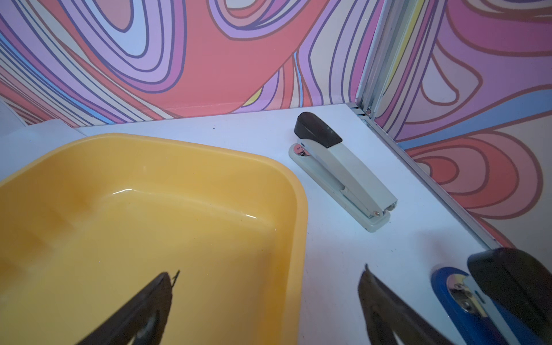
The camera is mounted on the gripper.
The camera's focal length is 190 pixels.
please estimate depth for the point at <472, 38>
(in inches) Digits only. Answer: 9.0
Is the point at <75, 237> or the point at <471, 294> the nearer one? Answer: point at <471, 294>
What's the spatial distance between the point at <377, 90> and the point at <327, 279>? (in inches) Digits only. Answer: 14.3
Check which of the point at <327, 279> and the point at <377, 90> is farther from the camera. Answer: point at <377, 90>
